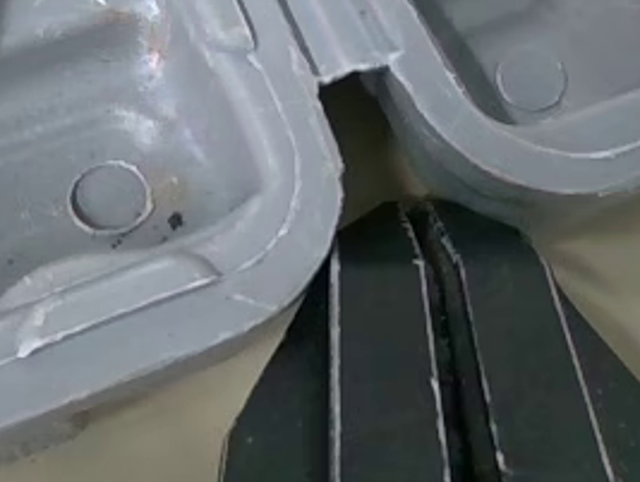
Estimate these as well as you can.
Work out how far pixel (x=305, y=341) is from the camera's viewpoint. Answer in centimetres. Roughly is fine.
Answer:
~8cm
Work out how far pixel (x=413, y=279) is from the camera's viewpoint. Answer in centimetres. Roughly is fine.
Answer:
~8cm
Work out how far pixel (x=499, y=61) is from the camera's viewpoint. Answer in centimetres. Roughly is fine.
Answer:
~11cm
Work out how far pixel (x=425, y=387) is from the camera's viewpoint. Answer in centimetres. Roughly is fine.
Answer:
~7cm
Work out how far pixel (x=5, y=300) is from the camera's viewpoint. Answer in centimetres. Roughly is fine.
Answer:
~8cm
